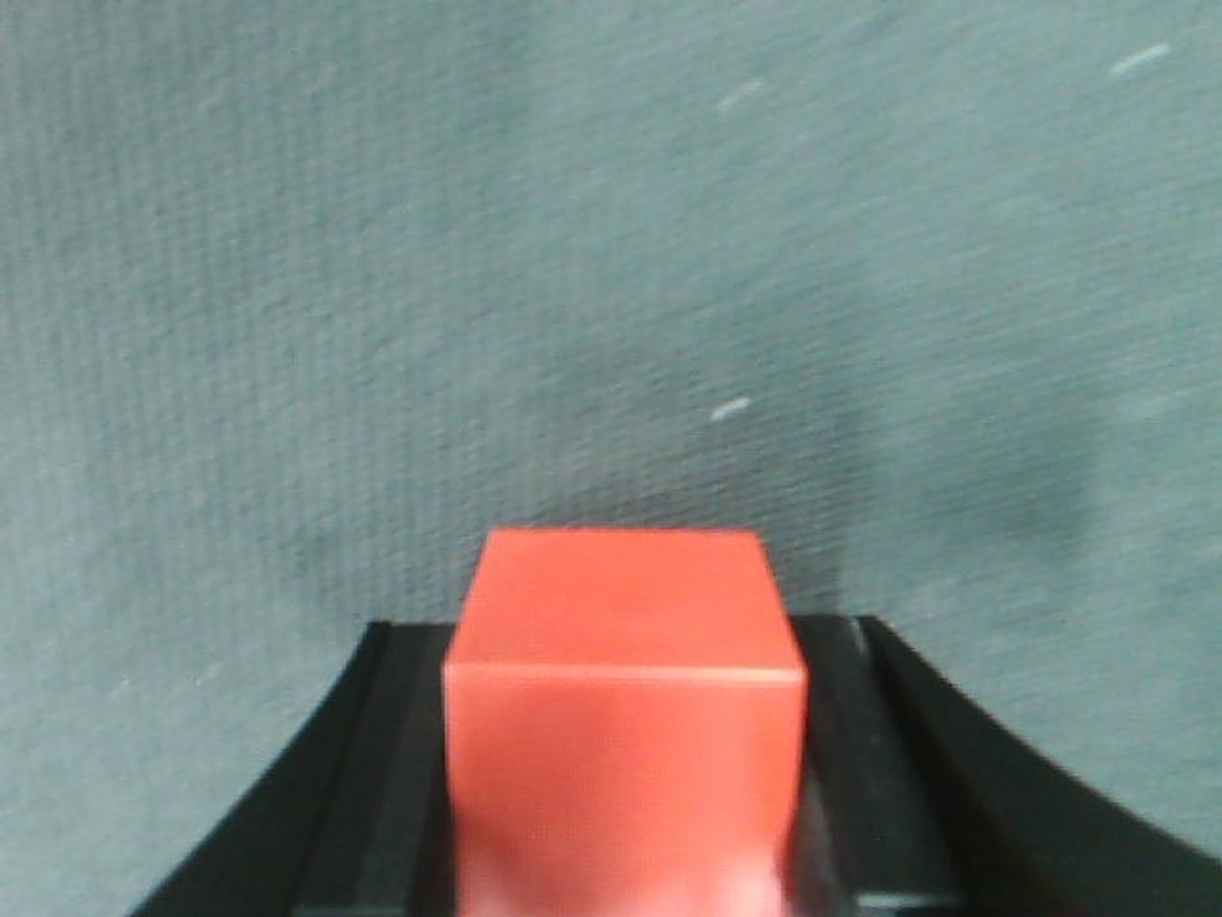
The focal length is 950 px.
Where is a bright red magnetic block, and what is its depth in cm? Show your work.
Position in the image: (625, 677)
Edges: (447, 723), (802, 723)
Apparent size = 802 - 447 = 355 px
True size ~ 3.1 cm
Depth = focal length * true size / apparent size = 950 * 3.1 / 355 = 8.3 cm
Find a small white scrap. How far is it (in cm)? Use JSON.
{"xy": [1156, 52], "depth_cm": 10.4}
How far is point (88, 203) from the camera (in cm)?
11.2
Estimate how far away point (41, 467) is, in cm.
11.9
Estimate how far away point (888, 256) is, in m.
0.109
